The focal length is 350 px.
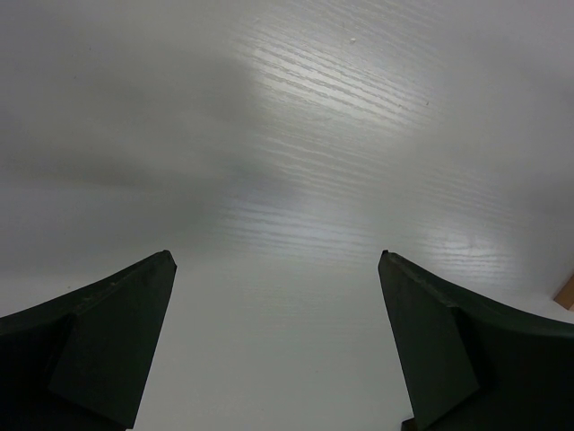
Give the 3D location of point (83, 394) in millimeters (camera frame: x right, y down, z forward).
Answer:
(-50, 43, 85)

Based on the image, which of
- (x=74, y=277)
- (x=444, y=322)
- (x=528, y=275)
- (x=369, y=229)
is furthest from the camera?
(x=528, y=275)

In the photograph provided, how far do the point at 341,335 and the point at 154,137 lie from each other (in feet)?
0.622

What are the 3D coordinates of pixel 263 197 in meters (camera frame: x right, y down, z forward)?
(-0.015, -0.010, 0.194)

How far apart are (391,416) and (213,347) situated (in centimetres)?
21.1

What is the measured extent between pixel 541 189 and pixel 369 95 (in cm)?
16.2

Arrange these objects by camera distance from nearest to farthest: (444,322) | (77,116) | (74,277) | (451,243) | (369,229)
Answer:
(444,322) < (77,116) < (74,277) < (369,229) < (451,243)

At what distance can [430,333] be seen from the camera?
0.095 metres

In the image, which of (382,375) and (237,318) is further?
(382,375)

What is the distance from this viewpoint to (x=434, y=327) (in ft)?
0.303

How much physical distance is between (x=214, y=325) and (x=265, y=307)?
3.4 cm

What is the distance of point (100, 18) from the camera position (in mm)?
138

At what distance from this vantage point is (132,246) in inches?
7.29

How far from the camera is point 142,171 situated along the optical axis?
169 mm

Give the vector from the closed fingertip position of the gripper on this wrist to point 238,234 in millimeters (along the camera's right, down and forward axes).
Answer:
(-23, -8, 51)

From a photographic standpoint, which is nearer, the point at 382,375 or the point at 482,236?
the point at 482,236

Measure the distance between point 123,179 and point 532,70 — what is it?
9.28 inches

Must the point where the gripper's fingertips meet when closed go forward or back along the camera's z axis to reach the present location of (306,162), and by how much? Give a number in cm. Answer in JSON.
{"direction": "forward", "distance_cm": 4.2}

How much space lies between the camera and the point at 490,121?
0.699ft

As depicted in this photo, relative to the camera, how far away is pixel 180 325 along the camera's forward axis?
0.713ft

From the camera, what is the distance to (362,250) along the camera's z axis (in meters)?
0.231

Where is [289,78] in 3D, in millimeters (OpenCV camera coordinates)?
(-1, -66, 169)

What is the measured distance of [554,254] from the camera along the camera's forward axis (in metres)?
0.293

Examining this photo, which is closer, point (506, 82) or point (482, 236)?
point (506, 82)

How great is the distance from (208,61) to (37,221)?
0.364ft

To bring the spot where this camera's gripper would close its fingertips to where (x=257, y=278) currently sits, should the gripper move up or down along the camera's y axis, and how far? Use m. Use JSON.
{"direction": "down", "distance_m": 0.020}

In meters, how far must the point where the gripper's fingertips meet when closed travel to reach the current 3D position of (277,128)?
0.069
